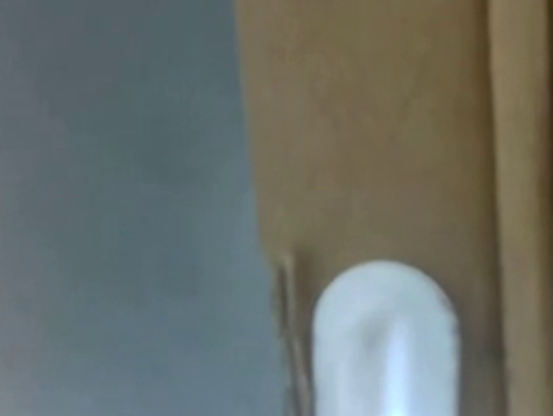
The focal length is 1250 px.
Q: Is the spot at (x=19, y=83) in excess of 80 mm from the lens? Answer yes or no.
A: yes
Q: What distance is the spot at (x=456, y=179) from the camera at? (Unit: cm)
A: 11.9 cm
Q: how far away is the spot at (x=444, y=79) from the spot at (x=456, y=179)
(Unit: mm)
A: 9 mm
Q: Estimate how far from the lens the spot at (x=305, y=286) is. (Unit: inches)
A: 5.0 in
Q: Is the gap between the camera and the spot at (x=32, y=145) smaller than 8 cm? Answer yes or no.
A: no
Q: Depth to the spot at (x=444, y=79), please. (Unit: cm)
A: 11.7 cm
